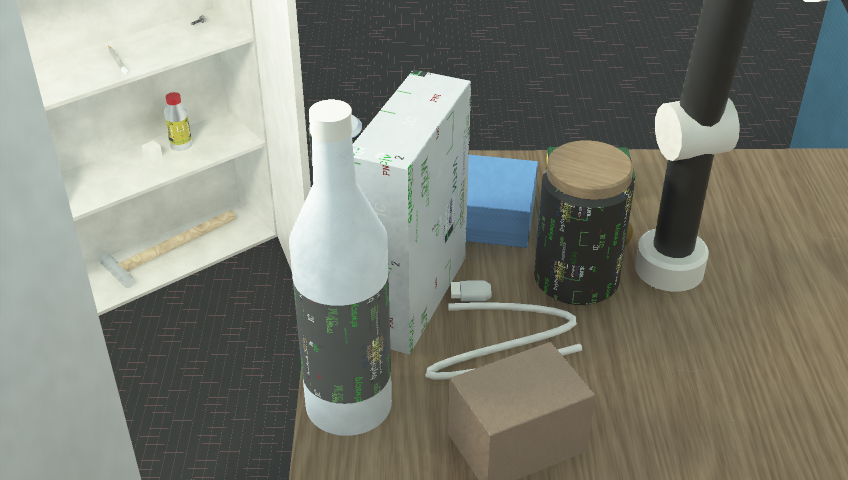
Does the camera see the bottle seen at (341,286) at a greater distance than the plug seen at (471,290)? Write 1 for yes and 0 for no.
0
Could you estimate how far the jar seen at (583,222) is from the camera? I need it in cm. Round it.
96
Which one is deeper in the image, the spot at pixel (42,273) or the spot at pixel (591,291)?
spot at pixel (42,273)
